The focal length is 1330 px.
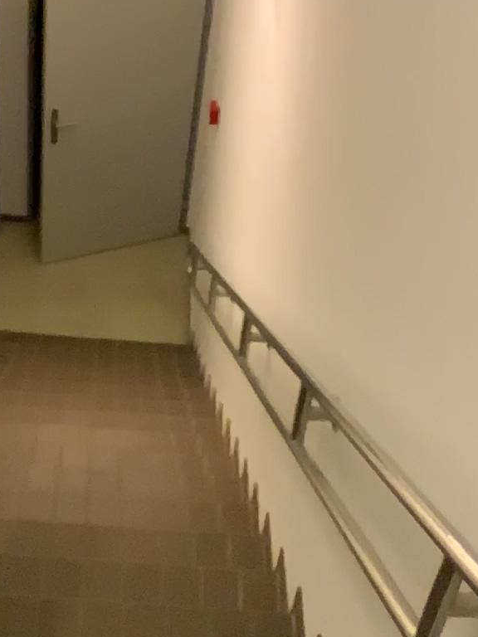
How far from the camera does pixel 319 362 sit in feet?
10.7

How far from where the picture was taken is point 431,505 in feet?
7.02

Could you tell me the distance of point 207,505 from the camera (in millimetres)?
4190

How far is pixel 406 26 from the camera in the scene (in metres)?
2.61

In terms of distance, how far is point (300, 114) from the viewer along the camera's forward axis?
3.92m

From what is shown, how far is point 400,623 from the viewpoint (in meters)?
2.18

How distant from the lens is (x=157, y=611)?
127 inches
